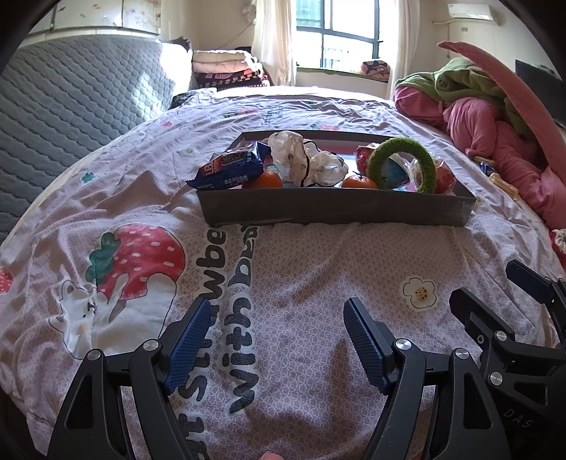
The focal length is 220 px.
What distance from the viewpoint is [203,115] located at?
0.553m

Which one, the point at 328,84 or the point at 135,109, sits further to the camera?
the point at 328,84

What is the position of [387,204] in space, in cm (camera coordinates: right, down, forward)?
(9.8, -3.5, 17.9)

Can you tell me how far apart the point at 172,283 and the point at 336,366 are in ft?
0.397

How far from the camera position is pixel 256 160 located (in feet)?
0.556

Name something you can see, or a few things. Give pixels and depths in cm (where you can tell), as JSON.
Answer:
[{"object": "crumpled white bag", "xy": [304, 159], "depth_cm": 19.2}, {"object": "grey quilted headboard", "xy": [70, 98]}, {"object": "blue snack packet", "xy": [230, 166], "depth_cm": 16.8}, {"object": "printed pink bedsheet", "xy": [300, 265], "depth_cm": 15.9}, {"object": "green fuzzy ring", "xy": [401, 164]}, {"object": "shallow grey box", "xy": [335, 208], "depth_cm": 18.6}]

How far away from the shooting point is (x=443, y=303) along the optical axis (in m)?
0.129

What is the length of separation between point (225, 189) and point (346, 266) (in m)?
0.117

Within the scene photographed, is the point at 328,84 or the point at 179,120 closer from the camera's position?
the point at 179,120

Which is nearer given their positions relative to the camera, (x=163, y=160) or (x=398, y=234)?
(x=398, y=234)

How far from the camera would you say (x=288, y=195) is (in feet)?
0.586

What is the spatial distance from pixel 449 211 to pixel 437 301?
0.358 feet

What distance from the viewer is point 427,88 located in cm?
63.4

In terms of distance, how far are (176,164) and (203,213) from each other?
168 millimetres

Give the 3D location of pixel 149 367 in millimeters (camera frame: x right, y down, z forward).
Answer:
(-45, 43, 56)

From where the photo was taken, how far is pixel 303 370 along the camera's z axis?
10.4cm

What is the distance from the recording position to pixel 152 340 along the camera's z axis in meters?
0.070

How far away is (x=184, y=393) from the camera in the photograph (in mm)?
90
